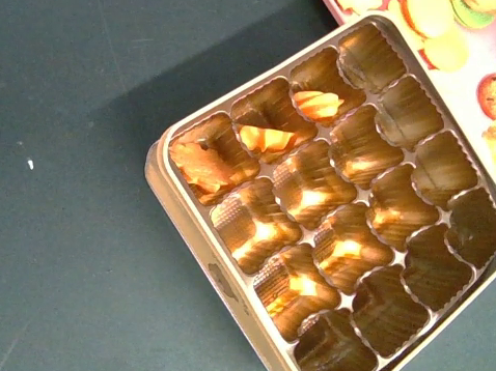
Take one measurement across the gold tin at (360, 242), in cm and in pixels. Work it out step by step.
Actual span ≈ 17.8 cm
Endpoints: (256, 79), (425, 343)
Apparent span = √((425 - 256)² + (343 - 79)²) = 313 px
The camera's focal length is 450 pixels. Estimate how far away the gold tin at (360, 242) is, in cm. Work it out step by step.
Distance from the camera = focal length · actual span / apparent span = 450 · 17.8 / 313 = 25.6 cm
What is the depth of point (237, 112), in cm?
26.6
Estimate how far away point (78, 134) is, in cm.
28.0
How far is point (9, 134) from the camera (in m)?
0.270
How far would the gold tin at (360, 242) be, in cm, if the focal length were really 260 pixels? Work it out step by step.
Distance from the camera = focal length · actual span / apparent span = 260 · 17.8 / 313 = 14.8 cm
